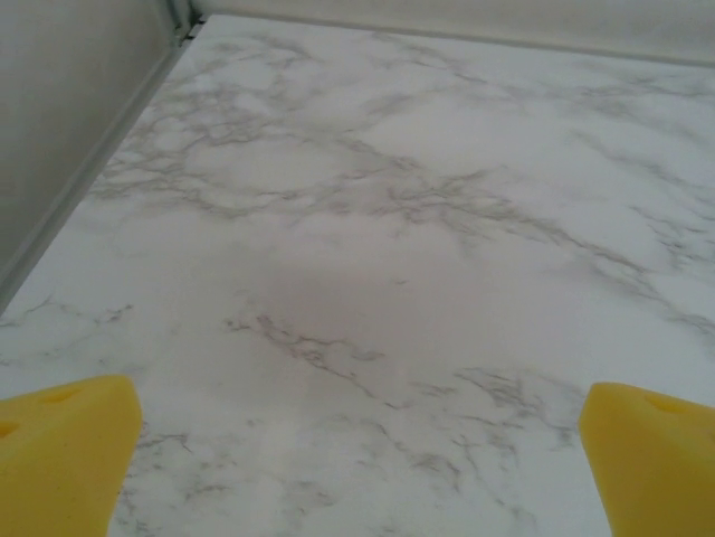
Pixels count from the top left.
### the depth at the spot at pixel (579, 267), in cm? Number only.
28.8

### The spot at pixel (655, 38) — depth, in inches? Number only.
16.4

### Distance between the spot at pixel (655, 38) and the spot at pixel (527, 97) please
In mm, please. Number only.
160

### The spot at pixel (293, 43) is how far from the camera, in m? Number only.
0.427

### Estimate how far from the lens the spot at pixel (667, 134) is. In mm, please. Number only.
353

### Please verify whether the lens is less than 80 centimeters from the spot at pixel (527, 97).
yes

